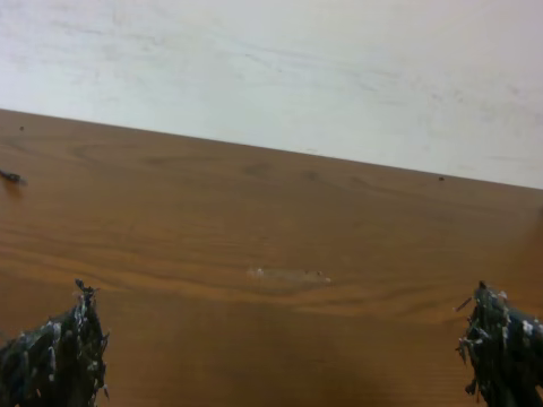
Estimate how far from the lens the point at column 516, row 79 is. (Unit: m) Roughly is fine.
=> Roughly 0.55 m.
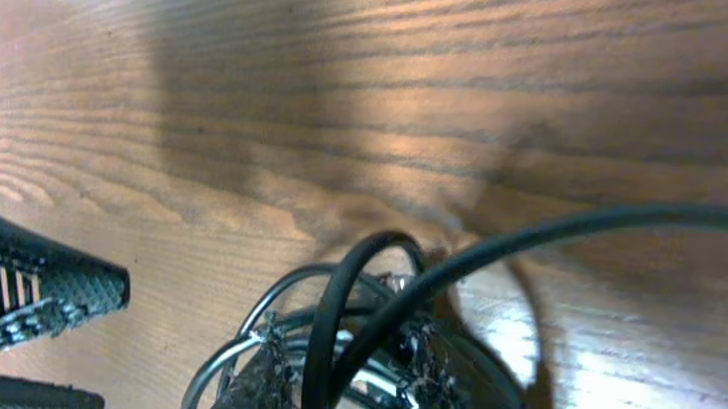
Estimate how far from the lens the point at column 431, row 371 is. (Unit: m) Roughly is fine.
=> Roughly 0.08 m.
